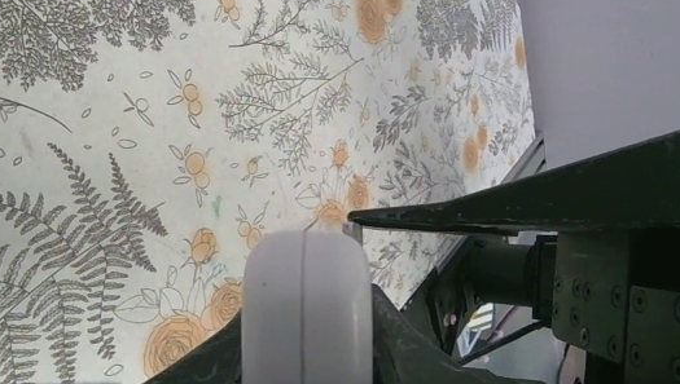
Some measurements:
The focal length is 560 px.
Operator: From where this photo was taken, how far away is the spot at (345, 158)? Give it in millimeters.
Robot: About 408 millimeters.
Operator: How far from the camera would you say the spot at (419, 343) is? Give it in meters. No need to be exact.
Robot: 0.10 meters, roughly.
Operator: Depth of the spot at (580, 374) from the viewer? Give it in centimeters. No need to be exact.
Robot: About 19 centimeters from the camera.
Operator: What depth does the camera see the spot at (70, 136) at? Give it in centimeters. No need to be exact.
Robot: Estimated at 24 centimeters.
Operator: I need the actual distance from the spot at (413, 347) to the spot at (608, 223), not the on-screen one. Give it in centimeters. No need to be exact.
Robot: Somewhere around 7 centimeters.
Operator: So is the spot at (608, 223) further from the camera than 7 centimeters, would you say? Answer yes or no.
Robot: yes
